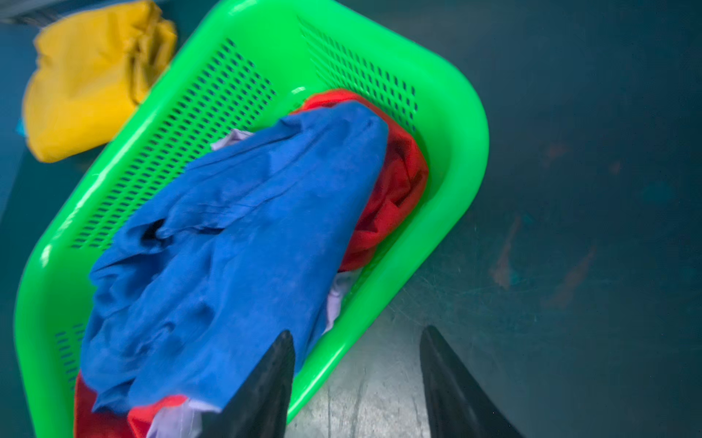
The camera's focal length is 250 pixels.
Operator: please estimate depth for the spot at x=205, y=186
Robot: 18.1 centimeters.
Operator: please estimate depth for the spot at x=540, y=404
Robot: 17.8 centimeters.
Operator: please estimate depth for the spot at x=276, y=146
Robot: 19.0 centimeters.
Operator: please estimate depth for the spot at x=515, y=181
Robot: 21.2 centimeters.
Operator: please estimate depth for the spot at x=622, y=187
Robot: 19.0 centimeters.
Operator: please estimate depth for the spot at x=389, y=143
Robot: 18.3 centimeters.
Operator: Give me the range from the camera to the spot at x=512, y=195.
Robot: 21.1 centimeters.
